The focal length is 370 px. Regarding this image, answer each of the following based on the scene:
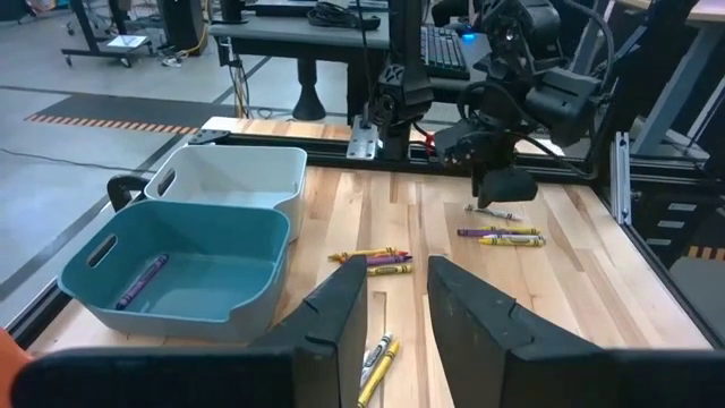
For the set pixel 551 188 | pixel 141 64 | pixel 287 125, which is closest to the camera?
pixel 551 188

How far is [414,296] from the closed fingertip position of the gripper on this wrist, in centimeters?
34.7

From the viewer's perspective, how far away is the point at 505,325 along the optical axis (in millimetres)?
65

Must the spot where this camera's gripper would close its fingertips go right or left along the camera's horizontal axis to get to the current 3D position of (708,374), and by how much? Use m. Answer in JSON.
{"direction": "right", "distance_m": 0.023}

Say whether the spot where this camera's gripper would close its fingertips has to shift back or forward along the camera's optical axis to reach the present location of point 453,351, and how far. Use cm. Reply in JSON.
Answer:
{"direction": "back", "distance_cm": 2.6}

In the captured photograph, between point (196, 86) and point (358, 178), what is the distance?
127.27 inches

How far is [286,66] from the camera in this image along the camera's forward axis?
3.804m

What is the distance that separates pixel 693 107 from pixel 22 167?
413.8cm

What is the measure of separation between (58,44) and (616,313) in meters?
5.439

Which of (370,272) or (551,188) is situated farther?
(551,188)

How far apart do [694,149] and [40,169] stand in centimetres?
415.3

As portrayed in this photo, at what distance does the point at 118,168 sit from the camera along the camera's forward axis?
218.4 cm

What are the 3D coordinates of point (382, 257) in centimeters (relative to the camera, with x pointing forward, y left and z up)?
(48.3, -2.2, -6.6)

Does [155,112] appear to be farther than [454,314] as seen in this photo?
Yes

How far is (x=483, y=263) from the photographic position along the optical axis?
0.492 meters

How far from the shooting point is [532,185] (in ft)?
1.520

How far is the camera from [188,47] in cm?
391.1

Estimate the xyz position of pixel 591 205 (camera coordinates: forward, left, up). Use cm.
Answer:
(61.1, -37.9, 0.3)

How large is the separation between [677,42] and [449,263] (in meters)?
0.631

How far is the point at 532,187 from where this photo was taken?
0.464 m

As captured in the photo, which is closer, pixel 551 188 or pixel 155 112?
pixel 551 188

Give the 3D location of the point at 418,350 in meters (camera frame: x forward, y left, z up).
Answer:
(0.384, -0.055, -0.150)

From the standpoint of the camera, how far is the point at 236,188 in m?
0.587

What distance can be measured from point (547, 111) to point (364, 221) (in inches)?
11.13

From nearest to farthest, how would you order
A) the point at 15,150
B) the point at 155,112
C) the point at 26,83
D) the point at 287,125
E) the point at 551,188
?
the point at 551,188
the point at 287,125
the point at 15,150
the point at 155,112
the point at 26,83

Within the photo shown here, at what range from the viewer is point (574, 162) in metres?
0.677

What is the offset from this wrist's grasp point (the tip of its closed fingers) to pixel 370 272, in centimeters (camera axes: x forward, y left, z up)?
(35.5, 0.3, -6.3)
